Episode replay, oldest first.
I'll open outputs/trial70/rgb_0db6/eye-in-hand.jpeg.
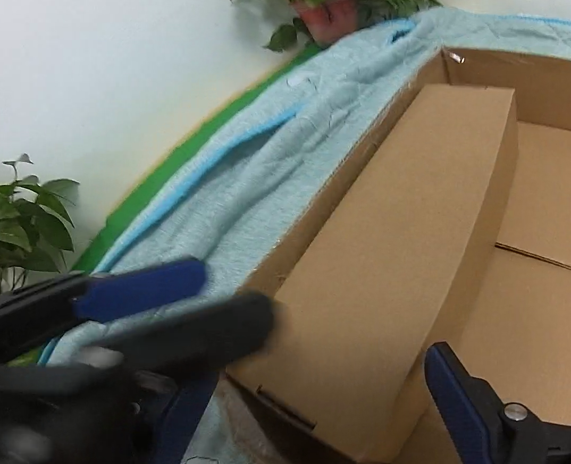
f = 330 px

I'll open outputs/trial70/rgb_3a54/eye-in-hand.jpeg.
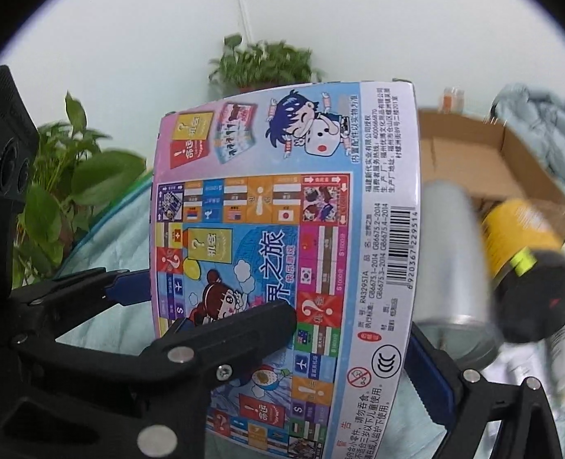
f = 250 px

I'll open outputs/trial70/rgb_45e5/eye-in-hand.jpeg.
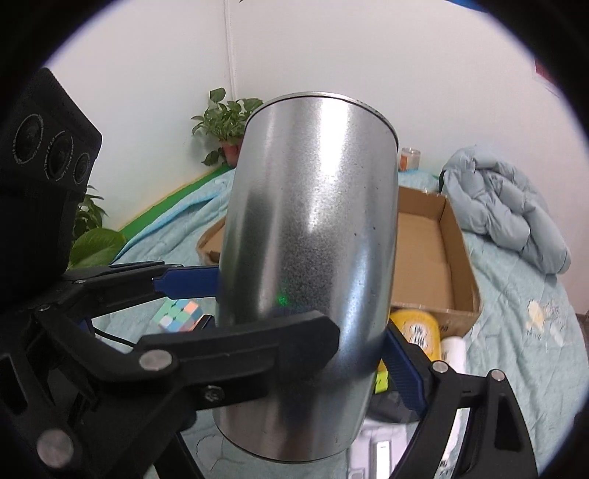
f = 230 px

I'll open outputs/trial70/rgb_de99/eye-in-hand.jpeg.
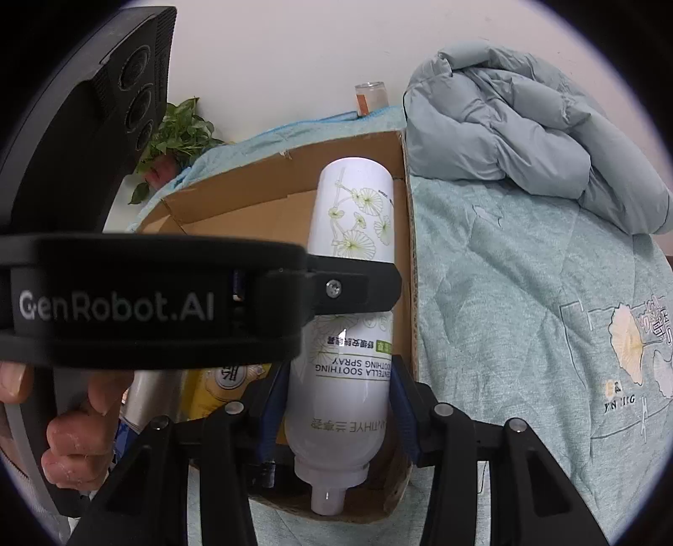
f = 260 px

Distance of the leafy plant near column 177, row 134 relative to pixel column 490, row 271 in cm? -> 96.2
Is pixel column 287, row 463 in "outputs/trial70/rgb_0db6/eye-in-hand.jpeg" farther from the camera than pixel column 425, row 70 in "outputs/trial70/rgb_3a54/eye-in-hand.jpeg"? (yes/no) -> no
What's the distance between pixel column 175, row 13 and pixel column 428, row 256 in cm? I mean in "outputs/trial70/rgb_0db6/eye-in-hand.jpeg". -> 71.2
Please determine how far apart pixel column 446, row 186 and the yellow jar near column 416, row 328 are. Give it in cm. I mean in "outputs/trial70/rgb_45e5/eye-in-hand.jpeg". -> 47.5
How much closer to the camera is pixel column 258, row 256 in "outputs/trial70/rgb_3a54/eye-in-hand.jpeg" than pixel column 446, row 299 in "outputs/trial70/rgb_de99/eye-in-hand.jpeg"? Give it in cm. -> 10.1
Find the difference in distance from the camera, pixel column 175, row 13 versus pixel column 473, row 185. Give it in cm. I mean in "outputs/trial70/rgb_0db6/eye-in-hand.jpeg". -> 39.9
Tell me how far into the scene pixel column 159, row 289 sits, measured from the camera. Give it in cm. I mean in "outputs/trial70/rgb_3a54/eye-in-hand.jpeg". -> 12.3
